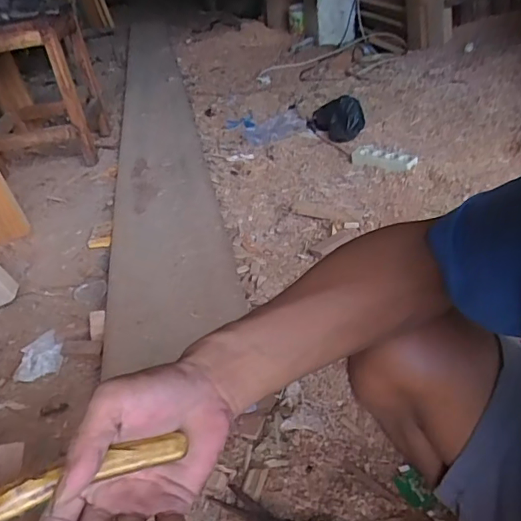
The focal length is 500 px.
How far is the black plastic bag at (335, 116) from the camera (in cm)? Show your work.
Edge pixels: (306, 122), (365, 122)
Actual span ~ 20.3 cm
Span in the image = 365 - 306 = 59 px
Depth = focal length * actual span / span in the image = 500 * 20.3 / 59 = 172.0 cm
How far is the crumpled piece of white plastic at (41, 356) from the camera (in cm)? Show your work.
Edge pixels: (54, 330), (15, 381)
Actual span ~ 12.6 cm
Span in the image = sqrt((54 - 15)**2 + (381 - 330)**2) = 64 px
Depth = focal length * actual span / span in the image = 500 * 12.6 / 64 = 98.4 cm
